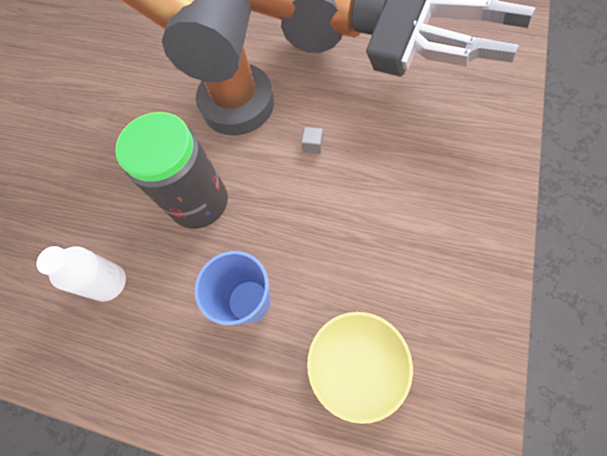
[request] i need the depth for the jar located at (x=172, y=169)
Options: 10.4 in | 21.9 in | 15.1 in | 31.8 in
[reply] 15.1 in
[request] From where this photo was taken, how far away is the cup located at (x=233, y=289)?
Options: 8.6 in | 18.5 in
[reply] 18.5 in
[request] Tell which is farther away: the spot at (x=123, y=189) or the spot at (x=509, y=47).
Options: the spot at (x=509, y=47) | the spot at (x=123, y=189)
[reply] the spot at (x=123, y=189)
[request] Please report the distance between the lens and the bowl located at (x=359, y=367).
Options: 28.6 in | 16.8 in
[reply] 16.8 in
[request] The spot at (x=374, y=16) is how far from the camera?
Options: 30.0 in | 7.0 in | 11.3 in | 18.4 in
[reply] 18.4 in
